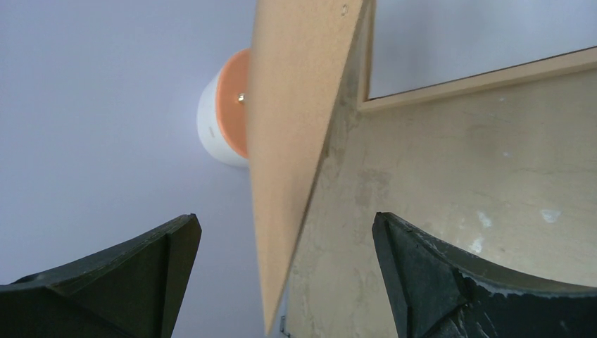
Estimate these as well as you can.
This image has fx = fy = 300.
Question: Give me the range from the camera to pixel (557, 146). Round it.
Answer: 33 centimeters

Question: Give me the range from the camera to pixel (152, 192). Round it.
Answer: 62 centimeters

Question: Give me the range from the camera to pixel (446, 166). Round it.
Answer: 44 centimeters

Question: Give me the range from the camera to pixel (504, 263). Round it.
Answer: 37 centimeters

